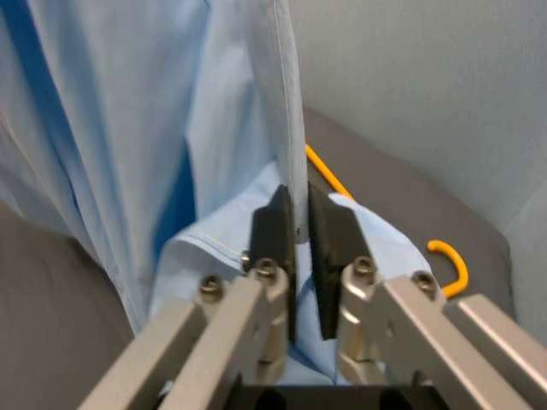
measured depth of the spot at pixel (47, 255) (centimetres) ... 28.3
